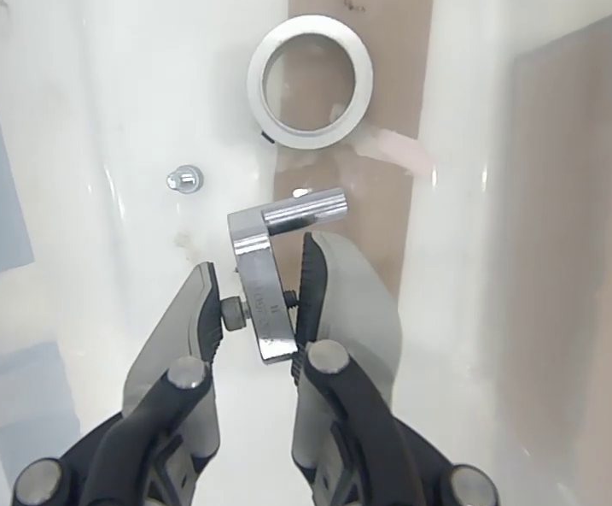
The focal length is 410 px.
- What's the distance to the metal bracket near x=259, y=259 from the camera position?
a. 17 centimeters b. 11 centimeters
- b
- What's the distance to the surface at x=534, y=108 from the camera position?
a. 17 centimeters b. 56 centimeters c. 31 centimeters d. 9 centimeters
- a
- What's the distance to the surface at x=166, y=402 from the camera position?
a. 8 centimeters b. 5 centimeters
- a
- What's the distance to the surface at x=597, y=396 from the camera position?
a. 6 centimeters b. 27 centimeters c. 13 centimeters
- c
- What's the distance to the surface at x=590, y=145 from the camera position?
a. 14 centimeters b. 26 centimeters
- a
